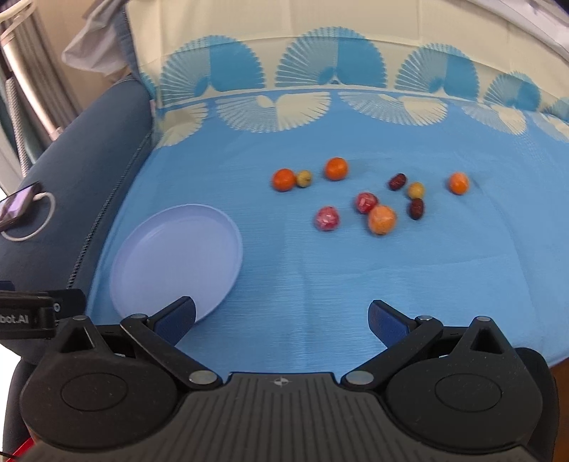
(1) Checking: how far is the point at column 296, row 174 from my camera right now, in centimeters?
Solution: 44.4 cm or so.
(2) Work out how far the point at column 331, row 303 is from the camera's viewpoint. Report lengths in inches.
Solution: I'd say 11.8 in.
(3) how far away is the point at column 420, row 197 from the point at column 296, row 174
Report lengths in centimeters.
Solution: Close to 20.8 cm.
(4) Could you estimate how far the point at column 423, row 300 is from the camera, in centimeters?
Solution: Its depth is about 28.2 cm.
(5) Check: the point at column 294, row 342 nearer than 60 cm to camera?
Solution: Yes
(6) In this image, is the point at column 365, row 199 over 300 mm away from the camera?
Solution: Yes
